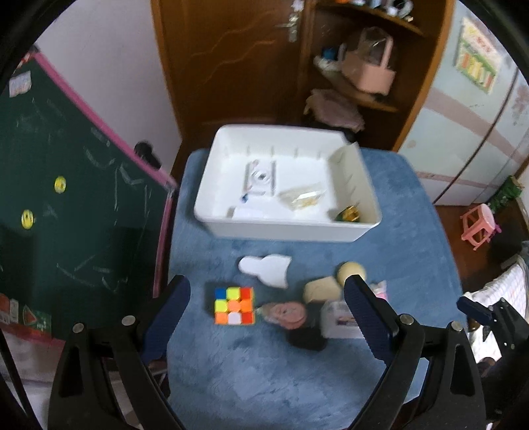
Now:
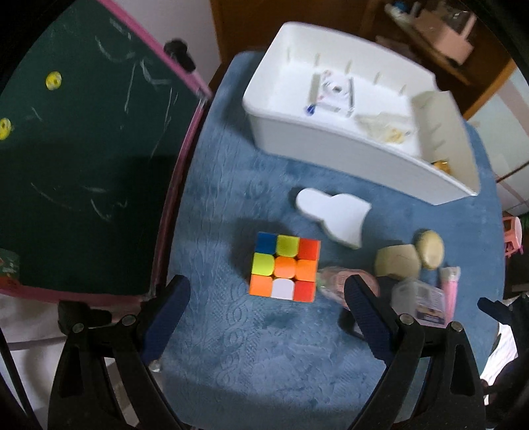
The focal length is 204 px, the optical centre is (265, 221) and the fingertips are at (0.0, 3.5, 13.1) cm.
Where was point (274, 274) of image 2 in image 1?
[228, 310]
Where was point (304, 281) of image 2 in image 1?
[246, 312]
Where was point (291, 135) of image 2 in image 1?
[227, 227]
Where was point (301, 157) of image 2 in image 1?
[240, 237]
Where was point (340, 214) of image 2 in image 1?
[269, 269]
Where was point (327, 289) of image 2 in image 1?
[268, 317]
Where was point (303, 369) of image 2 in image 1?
[269, 376]
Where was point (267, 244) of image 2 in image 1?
[221, 294]
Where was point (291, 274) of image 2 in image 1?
[238, 308]
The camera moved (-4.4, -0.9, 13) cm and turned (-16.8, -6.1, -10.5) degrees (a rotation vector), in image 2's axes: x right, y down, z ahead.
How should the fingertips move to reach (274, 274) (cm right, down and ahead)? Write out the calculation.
Match in image 1: (228, 310)
Lens distortion: too large to triangulate
Estimated depth ≈ 16.3 cm
Right of the camera = (x - centre x) · depth / focal length = (274 - 265) · 16.3 / 204 = 0.7 cm
Down from the camera = (y - centre y) · depth / focal length = (274 - 221) · 16.3 / 204 = 4.2 cm
Offset = (right, down, depth) - fingertips = (0.7, 4.2, 16.3) - (0.0, 3.5, 13.1) = (0.7, 0.7, 3.2) cm
Between the fingers? no
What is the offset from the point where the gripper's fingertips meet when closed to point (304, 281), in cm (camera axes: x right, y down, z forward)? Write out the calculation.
Match in image 1: (246, 312)
Lens distortion: too large to triangulate
Estimated depth ≈ 16.2 cm
Right of the camera ≈ 3.3 cm
Down from the camera ≈ 5.0 cm
Offset = (right, down, depth) - fingertips = (3.3, 5.0, 16.2) - (0.0, 3.5, 13.1) = (3.3, 1.5, 3.1) cm
Between the fingers? no
